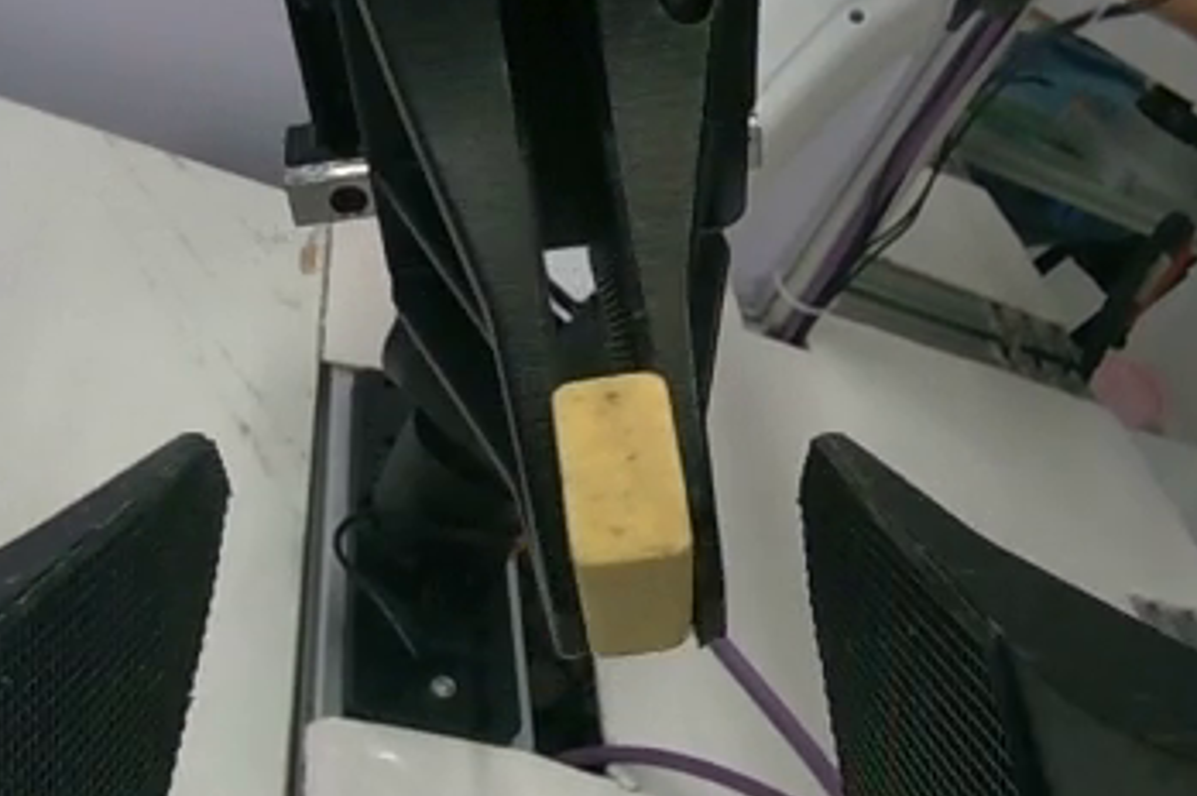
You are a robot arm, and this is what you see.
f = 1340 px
Question: Give me the longest visible dimension of the eraser.
Answer: 3.3 cm

Question: Does the eraser have a width larger than 3 cm?
Answer: No

